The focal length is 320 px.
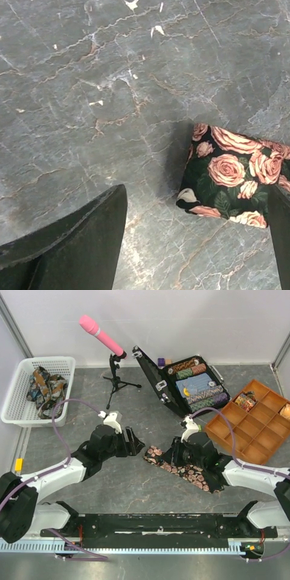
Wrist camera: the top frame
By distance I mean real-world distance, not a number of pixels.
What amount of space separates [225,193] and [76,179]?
0.312ft

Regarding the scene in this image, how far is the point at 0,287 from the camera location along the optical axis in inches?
2.34

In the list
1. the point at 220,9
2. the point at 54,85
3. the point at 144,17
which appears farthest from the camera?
the point at 220,9

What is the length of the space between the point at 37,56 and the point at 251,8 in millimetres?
185

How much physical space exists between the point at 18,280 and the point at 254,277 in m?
0.240

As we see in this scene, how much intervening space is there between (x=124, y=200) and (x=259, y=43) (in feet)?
0.679

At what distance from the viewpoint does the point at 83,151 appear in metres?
0.212

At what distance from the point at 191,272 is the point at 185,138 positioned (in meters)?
0.101

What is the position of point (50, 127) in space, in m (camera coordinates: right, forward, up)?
(-0.056, 0.206, 0.010)

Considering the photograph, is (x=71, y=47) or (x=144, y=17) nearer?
(x=71, y=47)

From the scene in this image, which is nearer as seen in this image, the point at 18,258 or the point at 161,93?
the point at 18,258

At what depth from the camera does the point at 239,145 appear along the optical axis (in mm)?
199

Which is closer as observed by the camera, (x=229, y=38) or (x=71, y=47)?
(x=71, y=47)

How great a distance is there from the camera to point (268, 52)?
279 mm

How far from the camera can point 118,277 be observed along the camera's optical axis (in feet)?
0.703

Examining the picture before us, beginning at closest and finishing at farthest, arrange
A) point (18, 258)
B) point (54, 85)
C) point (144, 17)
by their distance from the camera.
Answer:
1. point (18, 258)
2. point (54, 85)
3. point (144, 17)

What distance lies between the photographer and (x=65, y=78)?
0.694 ft

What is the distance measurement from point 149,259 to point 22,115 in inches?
4.89

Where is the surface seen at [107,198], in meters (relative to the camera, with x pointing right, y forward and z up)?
(-0.014, 0.127, -0.021)

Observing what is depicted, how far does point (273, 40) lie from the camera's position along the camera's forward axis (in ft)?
0.924

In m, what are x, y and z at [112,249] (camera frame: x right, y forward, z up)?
(-0.012, 0.127, -0.041)

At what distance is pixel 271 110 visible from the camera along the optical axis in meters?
0.275

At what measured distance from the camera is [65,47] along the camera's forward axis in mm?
213
